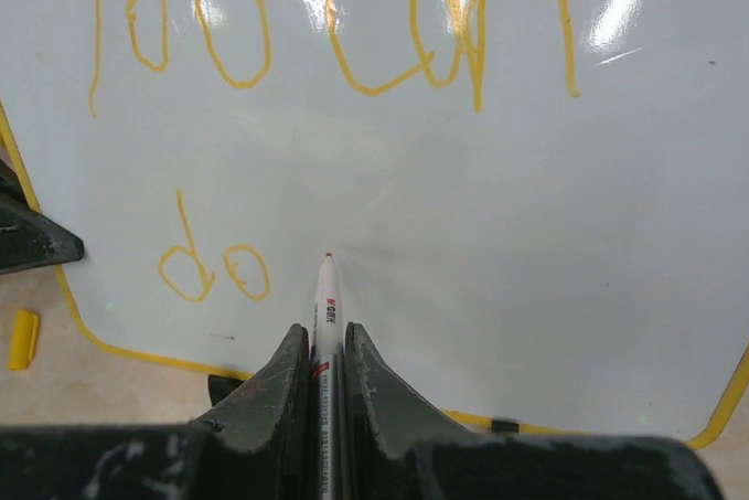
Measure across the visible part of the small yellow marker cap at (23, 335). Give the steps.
Real size ≈ 4.0 cm
Opposite edges: (18, 369), (28, 312)
Size in pixels = √((28 − 18)² + (369 − 312)²) = 58 px
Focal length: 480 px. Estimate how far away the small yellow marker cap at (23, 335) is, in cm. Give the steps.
Depth = focal length × real size / size in pixels = 480 × 4.0 / 58 = 33.1 cm
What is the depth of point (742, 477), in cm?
24.9
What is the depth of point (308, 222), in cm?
21.5
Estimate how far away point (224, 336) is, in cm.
26.8
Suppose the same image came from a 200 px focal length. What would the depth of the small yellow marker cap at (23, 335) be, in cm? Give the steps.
Depth = focal length × real size / size in pixels = 200 × 4.0 / 58 = 13.8 cm
